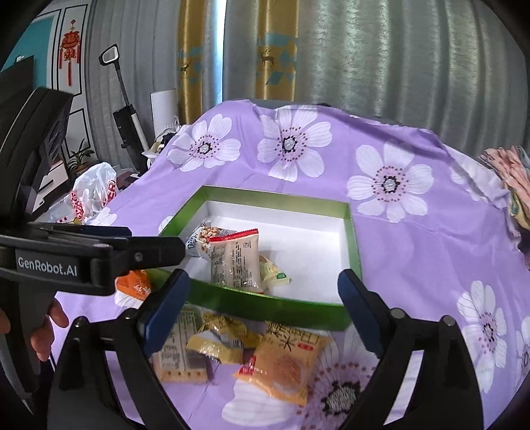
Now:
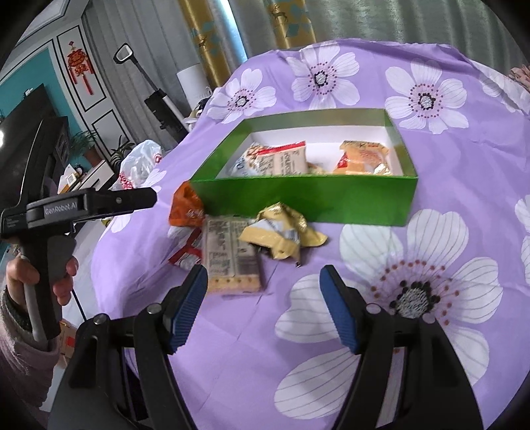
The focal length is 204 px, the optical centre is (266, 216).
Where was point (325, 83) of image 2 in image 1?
[292, 149]
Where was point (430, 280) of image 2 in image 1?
[360, 380]
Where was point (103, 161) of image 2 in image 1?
[61, 162]
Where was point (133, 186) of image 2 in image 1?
[82, 209]
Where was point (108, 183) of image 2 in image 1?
[59, 188]
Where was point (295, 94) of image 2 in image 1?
[260, 154]
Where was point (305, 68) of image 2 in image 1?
[277, 130]
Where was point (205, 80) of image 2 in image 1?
[175, 107]
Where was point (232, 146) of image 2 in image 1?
[187, 215]
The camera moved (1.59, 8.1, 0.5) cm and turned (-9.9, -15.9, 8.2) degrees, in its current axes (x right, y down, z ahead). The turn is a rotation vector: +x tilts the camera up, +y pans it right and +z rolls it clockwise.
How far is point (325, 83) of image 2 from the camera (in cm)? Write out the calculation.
Match in image 1: (292, 149)
Lens distortion: too large to triangulate
Depth by eye: about 46.9 cm
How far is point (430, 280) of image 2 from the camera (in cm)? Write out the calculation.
Match in image 1: (360, 380)
Lens distortion: too large to triangulate
Depth by eye: about 14.4 cm
